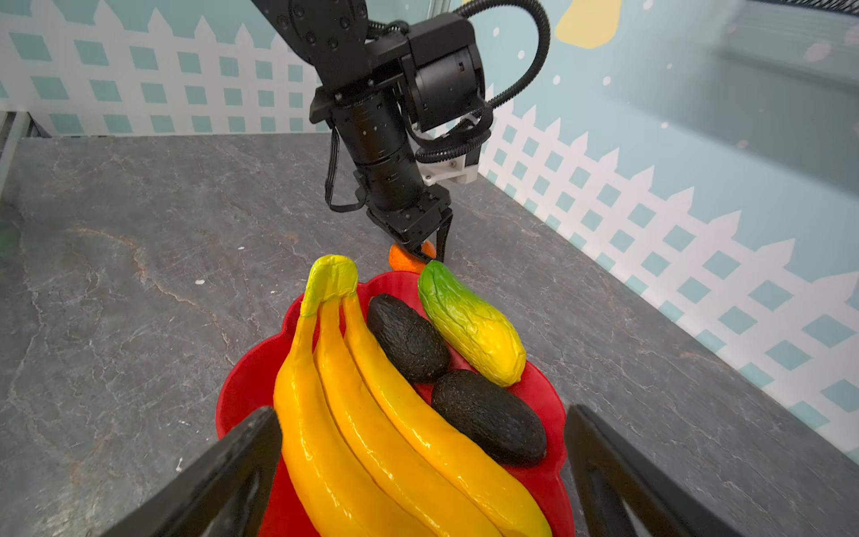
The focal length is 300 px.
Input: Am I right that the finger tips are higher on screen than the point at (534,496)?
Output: yes
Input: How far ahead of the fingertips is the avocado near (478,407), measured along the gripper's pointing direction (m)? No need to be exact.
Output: 0.10 metres
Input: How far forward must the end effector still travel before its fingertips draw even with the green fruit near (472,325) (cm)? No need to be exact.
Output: 15 centimetres
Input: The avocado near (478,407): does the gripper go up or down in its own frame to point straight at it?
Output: down
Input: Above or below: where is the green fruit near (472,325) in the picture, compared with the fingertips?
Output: above
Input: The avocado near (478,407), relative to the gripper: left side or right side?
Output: right
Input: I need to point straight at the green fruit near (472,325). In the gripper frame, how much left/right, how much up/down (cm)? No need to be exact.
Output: right by 5 centimetres, then down by 8 centimetres
